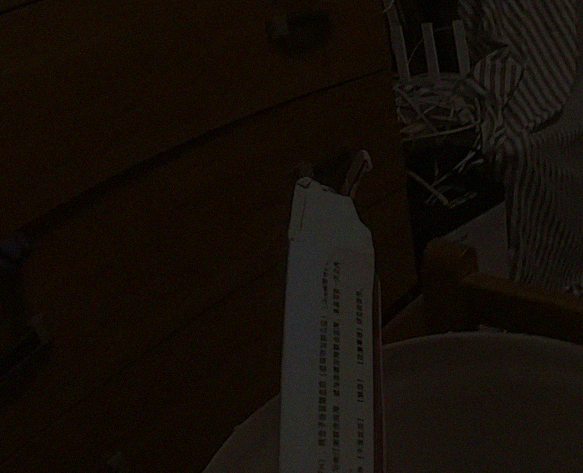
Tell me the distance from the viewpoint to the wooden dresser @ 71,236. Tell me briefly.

It's roughly 46.4 cm from the lens.

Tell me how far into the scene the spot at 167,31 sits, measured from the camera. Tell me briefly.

The depth is 49.7 cm.

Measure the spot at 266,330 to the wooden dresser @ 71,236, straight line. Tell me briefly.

Just about 28.6 cm.

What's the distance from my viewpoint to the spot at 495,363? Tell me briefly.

Approximately 26.4 cm.

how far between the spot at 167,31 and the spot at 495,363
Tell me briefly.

Roughly 42.6 cm in a straight line.

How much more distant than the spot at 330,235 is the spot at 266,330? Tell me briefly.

About 54.7 cm.

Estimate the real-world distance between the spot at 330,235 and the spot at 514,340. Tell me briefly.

About 18.8 cm.

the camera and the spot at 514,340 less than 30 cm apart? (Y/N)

Y

